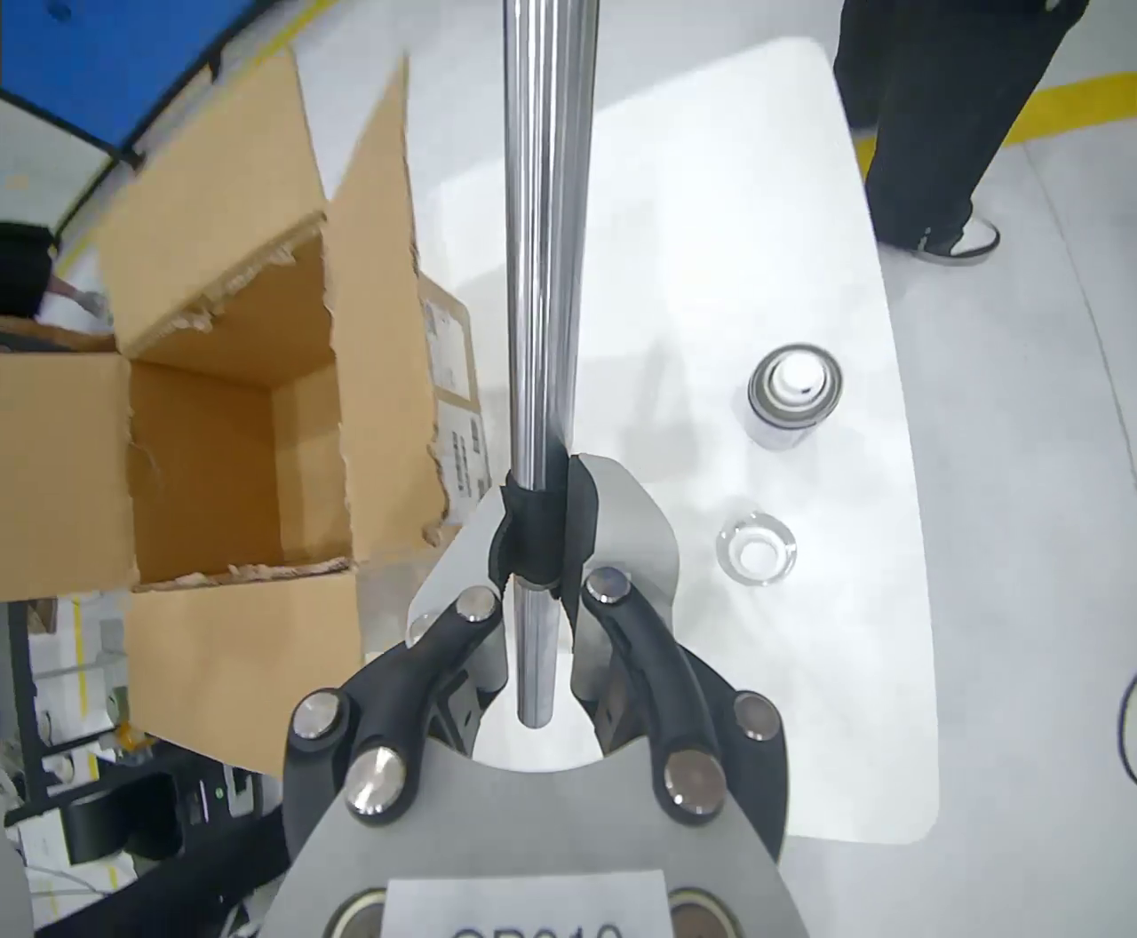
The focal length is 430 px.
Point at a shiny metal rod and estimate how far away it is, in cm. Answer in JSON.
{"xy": [551, 37], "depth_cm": 6.8}
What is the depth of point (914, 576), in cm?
26.7
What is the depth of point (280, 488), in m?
0.502
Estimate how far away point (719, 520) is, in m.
0.318
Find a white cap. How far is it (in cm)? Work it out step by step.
Location: (799, 376)
Edge pixels: (798, 350), (798, 406)
Span in pixels = 406 - 350 = 56 px
Physical span ≈ 2.8 cm
Depth = focal length × physical span / span in pixels = 430 × 2.8 / 56 = 21.5 cm
